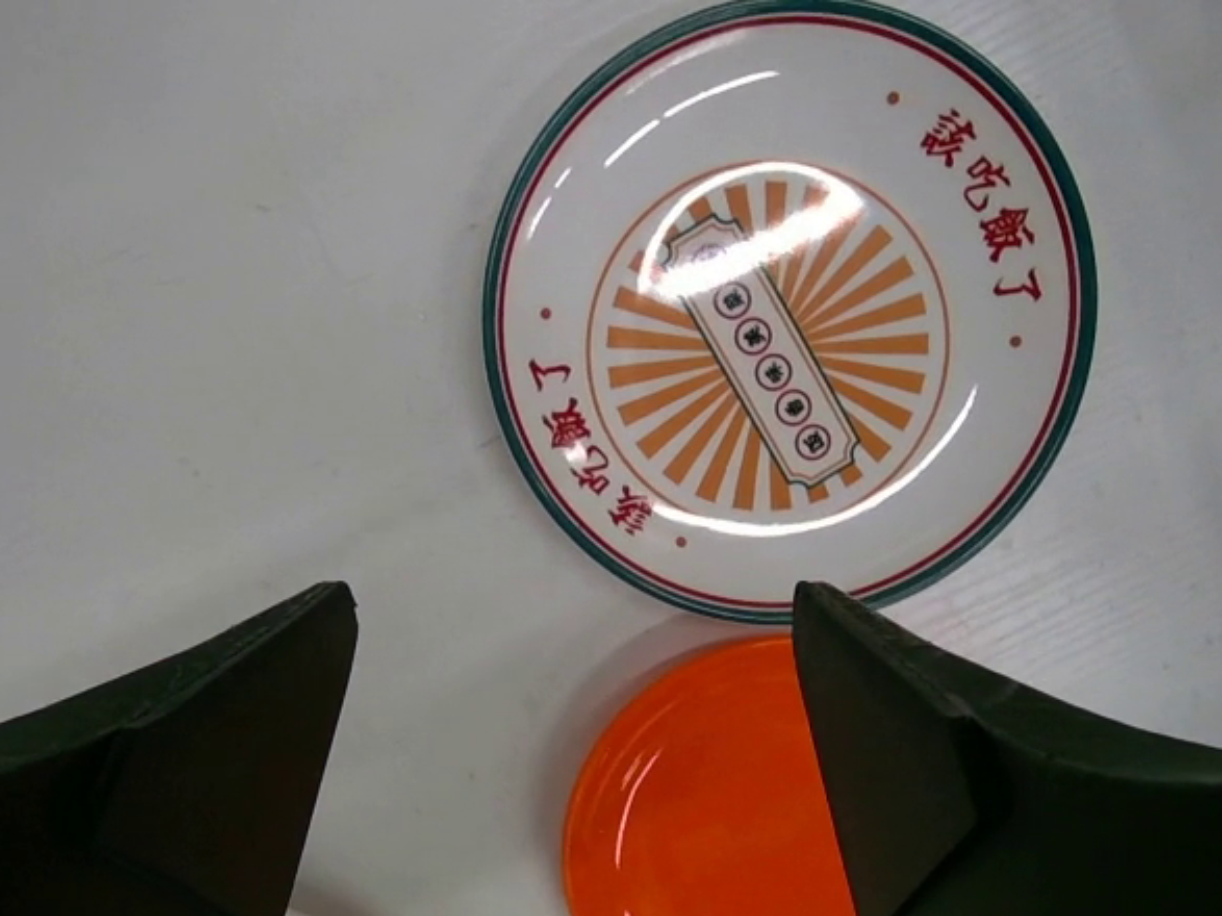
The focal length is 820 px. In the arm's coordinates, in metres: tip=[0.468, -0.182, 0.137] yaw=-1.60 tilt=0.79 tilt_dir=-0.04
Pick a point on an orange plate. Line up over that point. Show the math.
Orange plate: pixel (706, 889)
Going straight down, the gripper lands at: (578, 533)
Gap right in the picture ≈ 0.043 m
Gap up in the picture ≈ -0.126 m
Picture right, in the arm's axes = (cos(yaw), sin(yaw)) = (cos(-1.60), sin(-1.60)) = (-0.029, -1.000)
Picture up, in the arm's axes = (-sin(yaw), cos(yaw)) = (1.000, -0.029)
Move = gap right × picture right + gap up × picture up = 0.043 × (-0.029, -1.000) + (-0.126) × (1.000, -0.029) = (-0.127, -0.039) m
Goal = tip + move = (0.468, -0.182) + (-0.127, -0.039) = (0.341, -0.221) m
Length of the move = √((-0.127)² + (-0.039)²) = 0.133 m
Lined up to begin with (within 0.02 m)? 0.133 ≥ 0.02, so no
